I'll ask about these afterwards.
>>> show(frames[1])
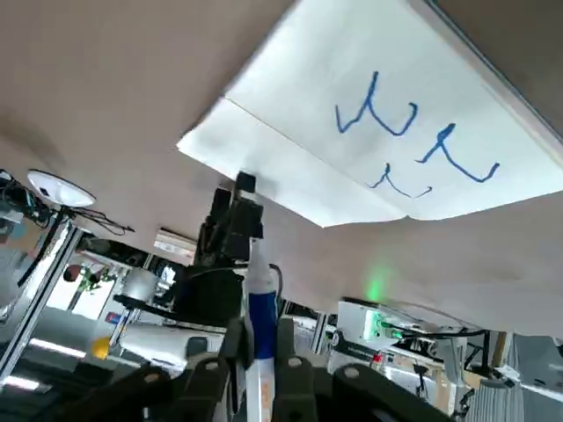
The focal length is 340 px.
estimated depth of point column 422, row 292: 646 millimetres
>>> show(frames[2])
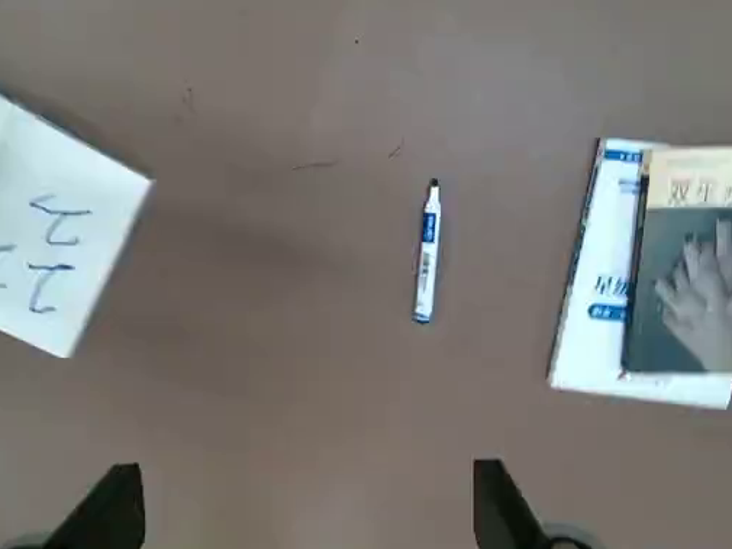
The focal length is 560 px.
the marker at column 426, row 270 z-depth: 525 millimetres
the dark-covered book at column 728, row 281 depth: 506 millimetres
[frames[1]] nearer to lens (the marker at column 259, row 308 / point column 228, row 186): the marker at column 259, row 308
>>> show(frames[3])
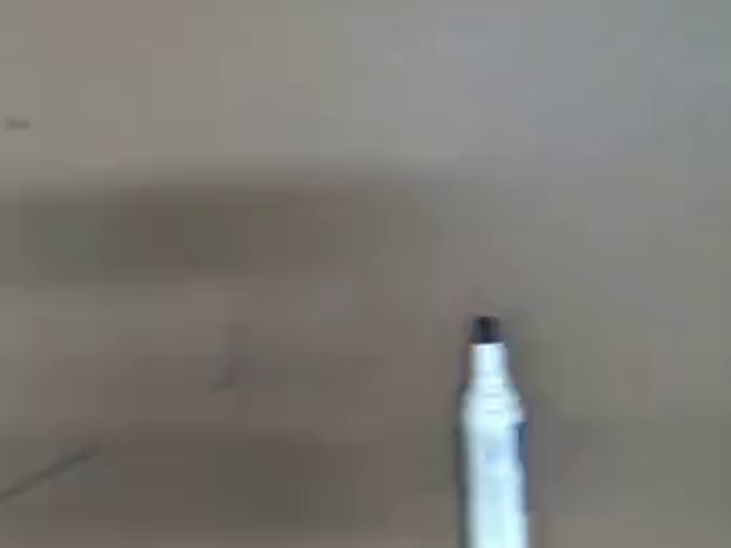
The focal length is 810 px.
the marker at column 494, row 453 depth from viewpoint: 241 millimetres
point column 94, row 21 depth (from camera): 229 millimetres
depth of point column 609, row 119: 232 millimetres
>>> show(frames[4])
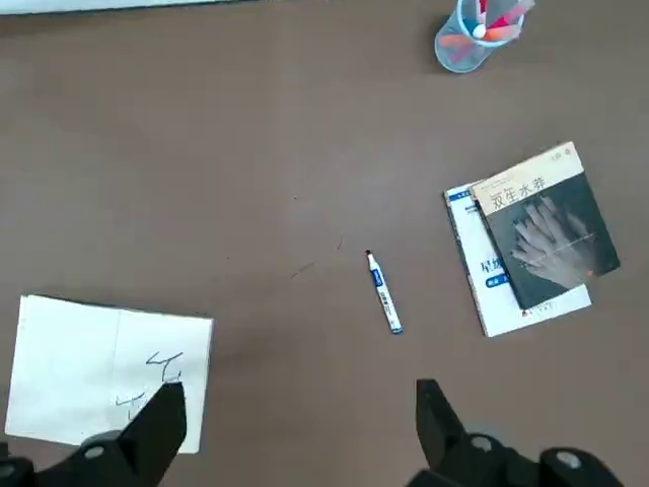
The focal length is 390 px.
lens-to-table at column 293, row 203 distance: 603 millimetres
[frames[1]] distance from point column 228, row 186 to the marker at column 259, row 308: 319 millimetres
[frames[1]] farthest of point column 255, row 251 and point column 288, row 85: point column 288, row 85
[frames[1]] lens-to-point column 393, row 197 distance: 304 millimetres
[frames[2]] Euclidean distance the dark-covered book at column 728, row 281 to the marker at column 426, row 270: 265 millimetres
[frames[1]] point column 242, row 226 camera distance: 332 millimetres
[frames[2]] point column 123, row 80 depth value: 493 millimetres
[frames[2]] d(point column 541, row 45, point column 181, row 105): 320 millimetres
